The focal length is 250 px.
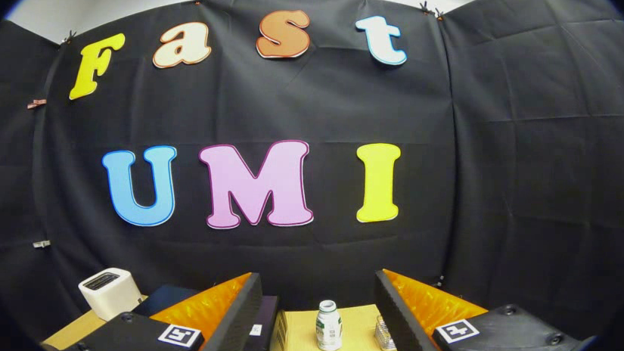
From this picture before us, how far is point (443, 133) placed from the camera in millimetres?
925

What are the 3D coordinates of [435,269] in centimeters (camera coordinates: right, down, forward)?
(53.7, 47.9, 92.1)

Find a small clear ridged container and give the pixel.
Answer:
(383, 333)

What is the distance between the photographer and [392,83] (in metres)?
0.89

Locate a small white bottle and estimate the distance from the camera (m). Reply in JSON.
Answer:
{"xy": [328, 326], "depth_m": 0.478}

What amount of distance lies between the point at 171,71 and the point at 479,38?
4.269ft

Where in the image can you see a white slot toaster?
[109, 292]

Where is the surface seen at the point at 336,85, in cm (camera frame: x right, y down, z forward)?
(9.0, -37.8, 85.5)

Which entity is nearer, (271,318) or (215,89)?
(271,318)

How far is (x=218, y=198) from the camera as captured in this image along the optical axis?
795mm

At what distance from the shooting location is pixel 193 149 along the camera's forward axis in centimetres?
78.4

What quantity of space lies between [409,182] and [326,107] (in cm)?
44.9

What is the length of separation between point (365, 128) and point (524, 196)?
26.31 inches

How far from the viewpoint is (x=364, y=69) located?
0.87 metres

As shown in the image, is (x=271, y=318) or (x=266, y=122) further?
(x=266, y=122)

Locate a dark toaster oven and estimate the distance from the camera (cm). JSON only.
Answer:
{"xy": [264, 343], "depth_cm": 34.5}

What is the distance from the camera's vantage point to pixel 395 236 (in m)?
0.89

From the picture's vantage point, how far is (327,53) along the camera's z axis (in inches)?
33.45

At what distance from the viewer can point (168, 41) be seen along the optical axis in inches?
29.75

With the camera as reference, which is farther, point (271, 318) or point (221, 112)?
point (221, 112)

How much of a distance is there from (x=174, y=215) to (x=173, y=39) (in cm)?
81.3
